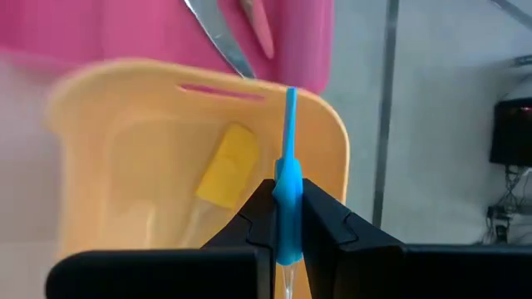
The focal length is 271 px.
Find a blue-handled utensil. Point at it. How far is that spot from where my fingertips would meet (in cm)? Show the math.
Where the fingertips would meet: pixel (291, 193), depth ≈ 10.9 cm
Blue-handled utensil: pixel (289, 179), depth ≈ 9.0 cm
Ahead = object depth - fingertip depth = 9.0 - 10.9 = -1.9 cm
Right of the fingertips ≈ -0.2 cm
Down from the fingertips ≈ -0.8 cm
Straight-line distance = sqrt(ahead^2 + right^2 + down^2) = sqrt((-1.9)^2 + (-0.2)^2 + (-0.8)^2) = 2.1 cm
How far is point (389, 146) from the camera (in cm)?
156.9
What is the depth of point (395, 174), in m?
1.599
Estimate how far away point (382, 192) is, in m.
1.558
